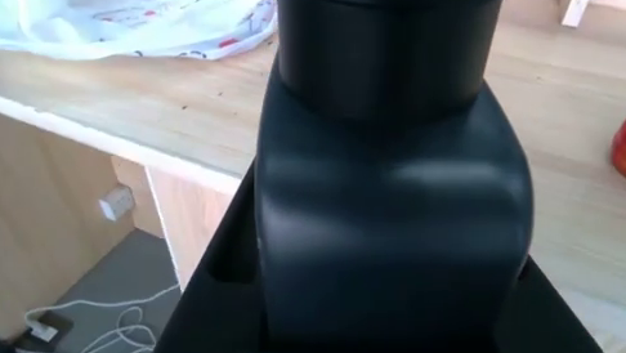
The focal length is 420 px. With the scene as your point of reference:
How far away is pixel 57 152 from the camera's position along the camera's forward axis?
1.12m

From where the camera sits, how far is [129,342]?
1194 millimetres

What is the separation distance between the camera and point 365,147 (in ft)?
0.20

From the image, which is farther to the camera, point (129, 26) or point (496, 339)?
point (129, 26)

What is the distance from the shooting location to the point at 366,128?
6.1 centimetres

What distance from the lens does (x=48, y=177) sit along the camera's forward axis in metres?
1.12

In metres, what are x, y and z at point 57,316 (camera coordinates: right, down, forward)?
(-0.736, 0.404, 1.254)

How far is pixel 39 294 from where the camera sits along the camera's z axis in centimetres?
120.7

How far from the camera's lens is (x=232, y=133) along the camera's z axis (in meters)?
0.32

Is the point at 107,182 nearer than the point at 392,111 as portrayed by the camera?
No

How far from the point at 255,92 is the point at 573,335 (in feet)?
1.06

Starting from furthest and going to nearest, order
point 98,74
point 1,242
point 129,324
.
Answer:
point 129,324
point 1,242
point 98,74

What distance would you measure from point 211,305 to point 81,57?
1.134 ft

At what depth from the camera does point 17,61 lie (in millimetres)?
395

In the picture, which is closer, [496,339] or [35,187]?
[496,339]

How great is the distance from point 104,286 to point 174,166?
3.953 feet

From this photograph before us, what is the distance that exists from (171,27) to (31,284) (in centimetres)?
110.7

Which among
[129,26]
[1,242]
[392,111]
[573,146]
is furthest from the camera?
[1,242]

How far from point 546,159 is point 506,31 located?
23.9cm

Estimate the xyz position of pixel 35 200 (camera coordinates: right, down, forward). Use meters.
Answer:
(-0.706, 0.060, 1.105)

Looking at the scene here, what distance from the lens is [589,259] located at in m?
0.23

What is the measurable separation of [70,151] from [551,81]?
1.16 metres

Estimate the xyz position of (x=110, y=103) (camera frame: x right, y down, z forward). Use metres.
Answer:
(-0.162, -0.058, 0.345)
